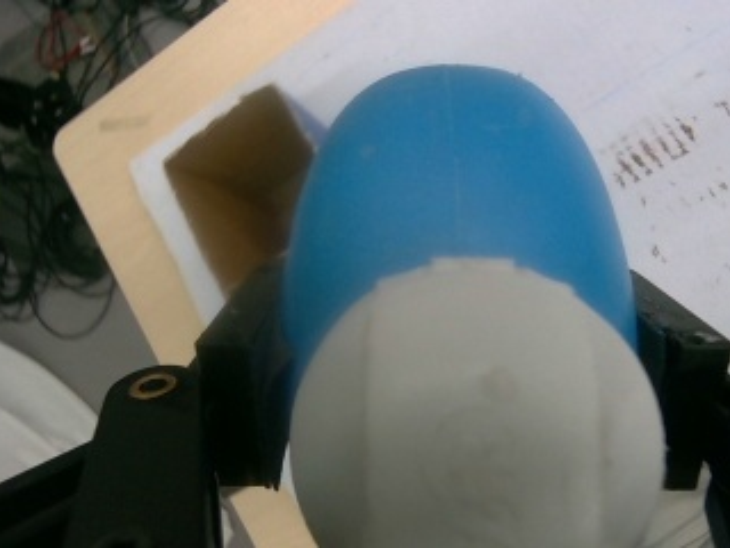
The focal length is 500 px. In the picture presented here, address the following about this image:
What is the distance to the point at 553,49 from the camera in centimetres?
42.7

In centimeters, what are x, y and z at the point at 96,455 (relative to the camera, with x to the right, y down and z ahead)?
(-3.3, 2.2, 6.2)

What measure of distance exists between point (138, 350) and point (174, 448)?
1438mm

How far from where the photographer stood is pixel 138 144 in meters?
0.555

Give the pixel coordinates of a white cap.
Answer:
[477,412]

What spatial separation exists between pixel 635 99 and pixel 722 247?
0.145 meters

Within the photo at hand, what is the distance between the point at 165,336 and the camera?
1.840 feet

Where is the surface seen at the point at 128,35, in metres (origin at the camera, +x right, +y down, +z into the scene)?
(-0.645, -0.653, 1.382)

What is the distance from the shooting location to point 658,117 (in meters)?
0.406

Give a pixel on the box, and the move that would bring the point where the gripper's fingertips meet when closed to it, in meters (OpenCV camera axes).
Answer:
(231, 195), offset (-0.127, -0.074, 0.310)

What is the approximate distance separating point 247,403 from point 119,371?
1.477 m

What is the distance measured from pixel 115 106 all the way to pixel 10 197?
1.134 meters

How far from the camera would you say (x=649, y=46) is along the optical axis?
1.333ft

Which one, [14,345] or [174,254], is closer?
[174,254]

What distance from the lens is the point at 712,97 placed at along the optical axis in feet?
1.295

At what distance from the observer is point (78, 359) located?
1419 mm

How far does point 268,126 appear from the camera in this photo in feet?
1.228

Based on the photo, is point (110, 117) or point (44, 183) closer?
point (110, 117)

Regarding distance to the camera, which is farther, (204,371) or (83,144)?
(83,144)
